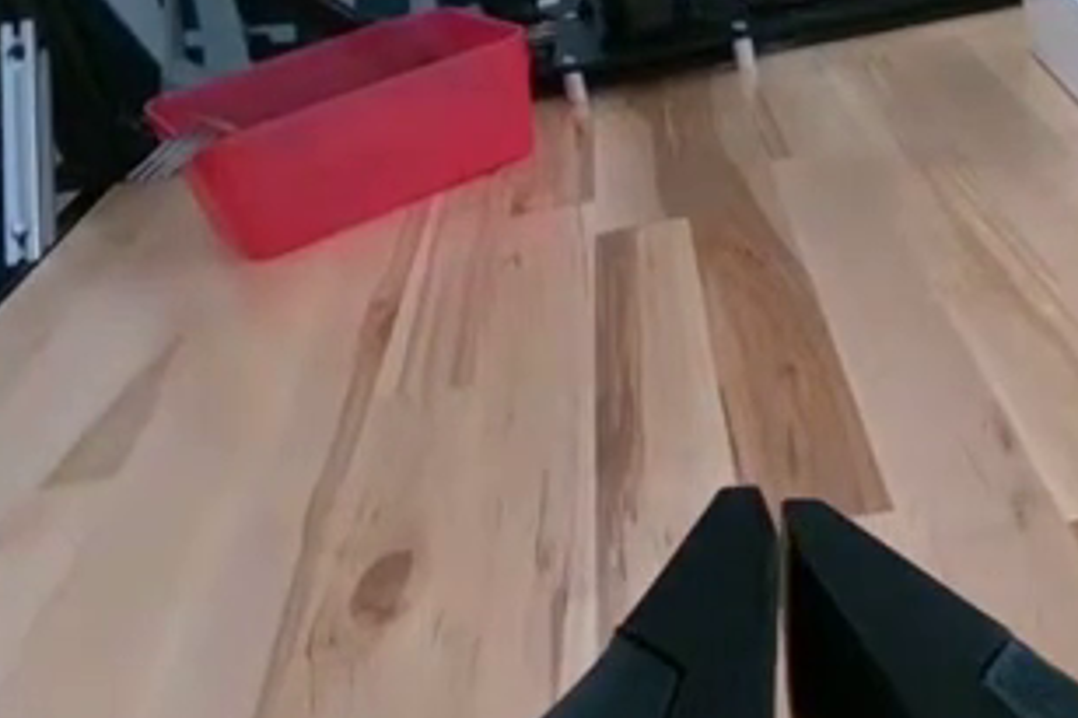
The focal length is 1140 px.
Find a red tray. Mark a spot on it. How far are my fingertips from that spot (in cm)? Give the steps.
Where the fingertips would meet: pixel (799, 533), depth ≈ 10.9 cm
Red tray: pixel (376, 117), depth ≈ 57.3 cm
Ahead = object depth − fingertip depth = 57.3 − 10.9 = 46.4 cm
Right of the fingertips ≈ -17.0 cm
Down from the fingertips ≈ -13.2 cm
Straight-line distance = √(ahead² + right² + down²) = √(46.4² + (-17.0)² + (-13.2)²) = 51.1 cm
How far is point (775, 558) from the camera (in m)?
0.089
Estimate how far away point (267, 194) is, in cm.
55.4
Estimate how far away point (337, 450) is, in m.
0.410
